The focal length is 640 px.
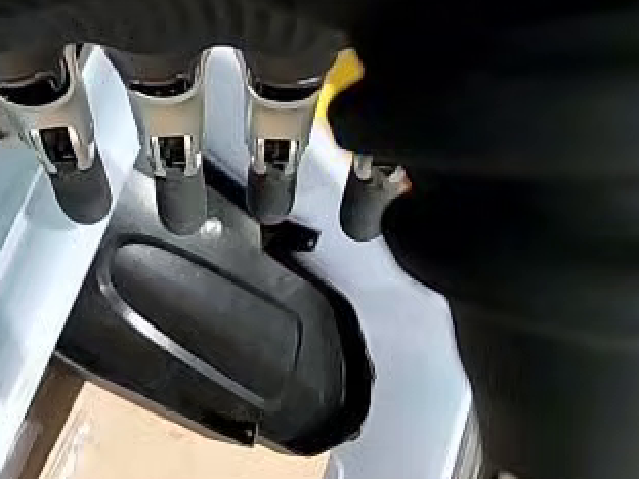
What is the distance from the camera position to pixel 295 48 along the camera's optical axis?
93mm

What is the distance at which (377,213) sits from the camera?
177 millimetres

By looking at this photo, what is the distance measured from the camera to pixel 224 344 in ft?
1.03

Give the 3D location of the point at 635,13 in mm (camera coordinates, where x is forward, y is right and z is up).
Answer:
(48, 20, 14)

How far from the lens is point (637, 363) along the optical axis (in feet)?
0.18

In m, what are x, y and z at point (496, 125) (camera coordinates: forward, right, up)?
(0.053, 0.013, 0.008)

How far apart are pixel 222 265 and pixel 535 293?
271 mm

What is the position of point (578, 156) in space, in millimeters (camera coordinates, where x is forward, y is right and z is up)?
(51, 18, 5)

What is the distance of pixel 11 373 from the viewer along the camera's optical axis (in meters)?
0.14

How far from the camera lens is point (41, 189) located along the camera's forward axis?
15.6 cm

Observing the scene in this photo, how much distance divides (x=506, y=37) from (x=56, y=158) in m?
0.11

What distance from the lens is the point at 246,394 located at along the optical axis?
32.4 centimetres

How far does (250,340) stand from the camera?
0.33m

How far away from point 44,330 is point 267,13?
0.332 ft

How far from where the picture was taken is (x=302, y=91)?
5.59 inches

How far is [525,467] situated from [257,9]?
0.06 meters
